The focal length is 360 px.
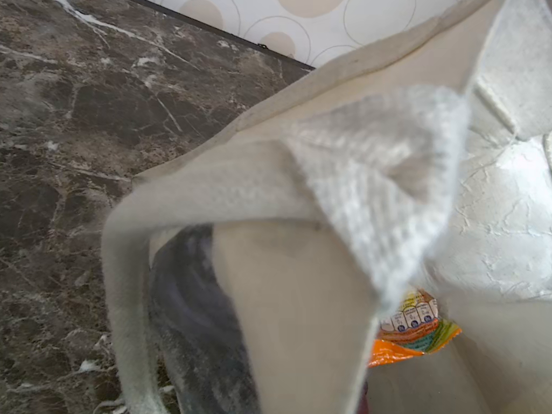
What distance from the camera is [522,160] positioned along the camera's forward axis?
221 millimetres

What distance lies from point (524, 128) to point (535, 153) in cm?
3.9

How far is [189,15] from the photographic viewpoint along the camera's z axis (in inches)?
18.46

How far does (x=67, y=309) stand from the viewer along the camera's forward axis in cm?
27.1

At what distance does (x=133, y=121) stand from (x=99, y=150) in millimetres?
43

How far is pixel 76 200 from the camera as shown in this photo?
0.30 m

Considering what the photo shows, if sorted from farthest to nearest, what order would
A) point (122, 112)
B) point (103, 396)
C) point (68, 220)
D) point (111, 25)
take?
point (111, 25), point (122, 112), point (68, 220), point (103, 396)

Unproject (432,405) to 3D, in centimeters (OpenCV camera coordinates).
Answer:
(13.0, 15.1, 30.5)

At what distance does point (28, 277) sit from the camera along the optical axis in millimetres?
269

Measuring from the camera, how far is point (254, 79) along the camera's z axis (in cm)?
44.8

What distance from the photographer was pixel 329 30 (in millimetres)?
501

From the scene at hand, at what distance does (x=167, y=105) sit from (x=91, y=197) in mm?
120

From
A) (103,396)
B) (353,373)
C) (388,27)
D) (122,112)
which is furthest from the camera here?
(388,27)

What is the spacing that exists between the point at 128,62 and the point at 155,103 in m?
0.05

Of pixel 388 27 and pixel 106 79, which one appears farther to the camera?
pixel 388 27

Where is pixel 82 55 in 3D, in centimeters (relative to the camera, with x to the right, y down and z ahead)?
(-18.8, -14.0, 35.7)

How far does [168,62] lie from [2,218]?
214 millimetres

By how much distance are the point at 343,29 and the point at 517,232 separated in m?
0.37

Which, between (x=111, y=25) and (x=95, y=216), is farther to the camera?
(x=111, y=25)

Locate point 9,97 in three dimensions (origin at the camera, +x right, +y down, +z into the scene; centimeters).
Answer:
(-21.9, -8.7, 31.2)

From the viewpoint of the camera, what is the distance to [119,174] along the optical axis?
1.070 ft

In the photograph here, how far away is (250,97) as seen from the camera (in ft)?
1.41

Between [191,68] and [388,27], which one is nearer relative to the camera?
[191,68]
